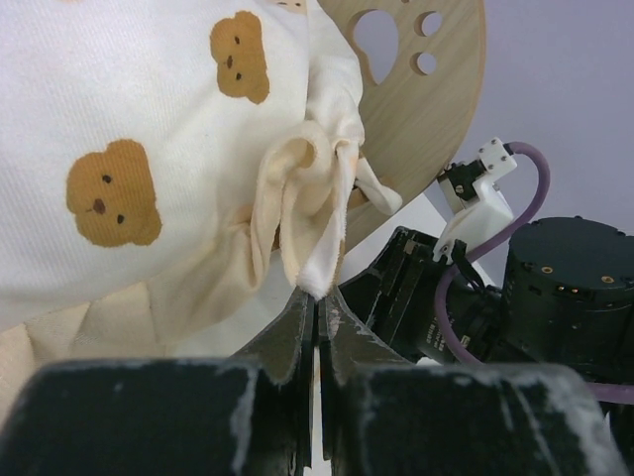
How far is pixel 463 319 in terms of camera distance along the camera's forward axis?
22.6cm

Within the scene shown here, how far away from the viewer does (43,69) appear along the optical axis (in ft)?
0.30

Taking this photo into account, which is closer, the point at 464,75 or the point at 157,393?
the point at 157,393

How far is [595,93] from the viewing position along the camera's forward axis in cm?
43.8

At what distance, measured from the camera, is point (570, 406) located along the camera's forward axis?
0.03 m

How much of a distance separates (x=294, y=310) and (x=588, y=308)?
5.17 inches

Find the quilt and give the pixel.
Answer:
(149, 109)

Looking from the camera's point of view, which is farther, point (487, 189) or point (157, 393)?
point (487, 189)

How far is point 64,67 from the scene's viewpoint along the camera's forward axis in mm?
94

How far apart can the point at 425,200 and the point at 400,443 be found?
20.66 inches

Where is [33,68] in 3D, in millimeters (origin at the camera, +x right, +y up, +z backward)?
(-69, 40, -91)

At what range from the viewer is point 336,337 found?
0.09m

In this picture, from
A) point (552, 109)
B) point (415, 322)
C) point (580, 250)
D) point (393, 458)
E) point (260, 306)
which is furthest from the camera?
point (552, 109)

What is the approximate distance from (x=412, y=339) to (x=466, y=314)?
4.0 cm

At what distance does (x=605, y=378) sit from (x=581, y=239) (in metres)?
0.06

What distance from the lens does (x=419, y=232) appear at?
258 mm

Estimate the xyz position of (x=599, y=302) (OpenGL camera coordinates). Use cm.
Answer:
(11.5, -2.7, -15.8)

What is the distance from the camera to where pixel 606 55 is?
1.381 ft
